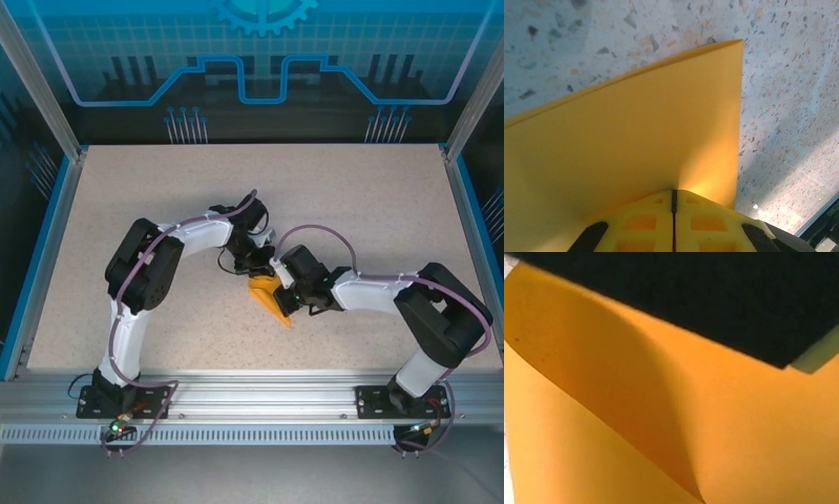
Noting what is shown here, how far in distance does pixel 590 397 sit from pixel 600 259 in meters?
0.067

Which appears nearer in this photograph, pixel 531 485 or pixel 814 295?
pixel 814 295

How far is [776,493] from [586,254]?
0.220 ft

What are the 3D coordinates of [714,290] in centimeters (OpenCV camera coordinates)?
(0.4, -0.8, 4.4)

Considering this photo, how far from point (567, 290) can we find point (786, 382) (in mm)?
49

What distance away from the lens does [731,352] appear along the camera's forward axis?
0.318ft

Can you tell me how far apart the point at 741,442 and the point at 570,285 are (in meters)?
0.048

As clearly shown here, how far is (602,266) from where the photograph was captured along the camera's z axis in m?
0.039

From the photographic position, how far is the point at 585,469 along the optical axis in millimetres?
95

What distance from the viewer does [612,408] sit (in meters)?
0.103

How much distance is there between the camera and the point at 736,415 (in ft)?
0.313

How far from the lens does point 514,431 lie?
0.101 metres

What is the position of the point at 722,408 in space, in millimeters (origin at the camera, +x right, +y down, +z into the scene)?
(10, 6, 96)

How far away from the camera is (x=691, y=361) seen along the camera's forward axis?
3.91 inches

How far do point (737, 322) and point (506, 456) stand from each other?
80mm

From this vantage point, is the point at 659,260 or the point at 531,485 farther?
the point at 531,485

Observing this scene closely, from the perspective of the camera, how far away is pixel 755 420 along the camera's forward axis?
0.094 meters

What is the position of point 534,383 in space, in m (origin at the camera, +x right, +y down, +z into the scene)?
(-0.027, 0.001, 0.100)

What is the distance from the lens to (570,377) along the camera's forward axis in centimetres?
10.4
